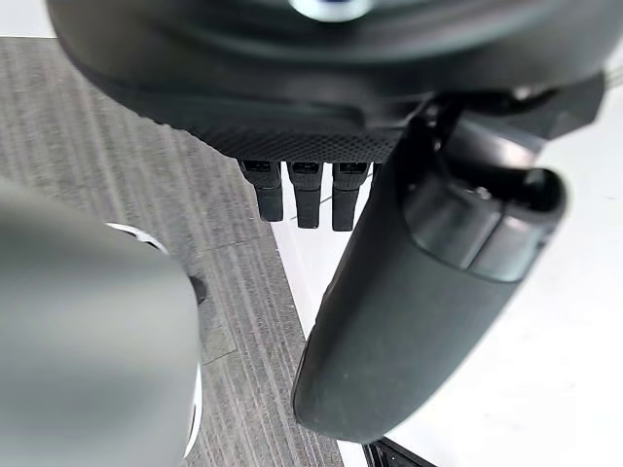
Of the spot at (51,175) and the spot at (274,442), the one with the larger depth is the spot at (274,442).
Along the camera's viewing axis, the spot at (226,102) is 5 centimeters out.
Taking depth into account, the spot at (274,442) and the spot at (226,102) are 70 centimeters apart.
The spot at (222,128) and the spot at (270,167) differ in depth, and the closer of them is the spot at (222,128).
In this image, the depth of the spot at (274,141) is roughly 8 centimeters.
